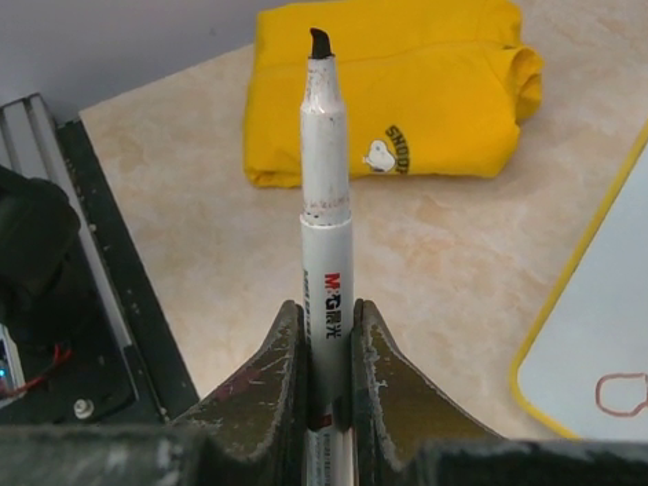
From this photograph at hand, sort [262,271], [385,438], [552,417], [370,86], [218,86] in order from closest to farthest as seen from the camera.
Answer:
1. [385,438]
2. [552,417]
3. [262,271]
4. [370,86]
5. [218,86]

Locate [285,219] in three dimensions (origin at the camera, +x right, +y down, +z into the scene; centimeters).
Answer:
(-3.4, -2.1, 53.8)

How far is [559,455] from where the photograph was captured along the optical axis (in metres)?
0.034

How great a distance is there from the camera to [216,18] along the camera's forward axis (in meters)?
0.712

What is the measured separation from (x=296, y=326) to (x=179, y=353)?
372mm

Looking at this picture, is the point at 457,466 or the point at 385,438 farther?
the point at 385,438

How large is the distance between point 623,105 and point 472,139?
199mm

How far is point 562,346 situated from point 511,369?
3.8 centimetres

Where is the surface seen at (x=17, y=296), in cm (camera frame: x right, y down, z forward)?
(-19.7, 3.4, 39.0)

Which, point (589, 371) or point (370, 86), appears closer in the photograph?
point (589, 371)

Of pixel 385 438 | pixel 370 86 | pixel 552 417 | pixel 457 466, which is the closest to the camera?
pixel 457 466

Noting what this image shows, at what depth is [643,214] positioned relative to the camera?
12.67 inches

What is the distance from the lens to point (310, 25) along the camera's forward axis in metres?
0.636

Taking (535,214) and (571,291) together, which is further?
(535,214)

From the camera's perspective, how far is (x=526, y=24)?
67.1cm

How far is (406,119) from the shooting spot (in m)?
0.523

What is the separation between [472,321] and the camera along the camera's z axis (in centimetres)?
45.8

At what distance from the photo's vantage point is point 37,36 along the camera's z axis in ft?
2.081

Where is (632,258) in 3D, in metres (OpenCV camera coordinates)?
(0.176, 0.009, 0.329)

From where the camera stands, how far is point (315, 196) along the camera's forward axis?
10.9 centimetres

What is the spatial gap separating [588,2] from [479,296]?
1.433 ft

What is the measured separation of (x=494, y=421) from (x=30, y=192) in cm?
34.9

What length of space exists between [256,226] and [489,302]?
21.2 centimetres
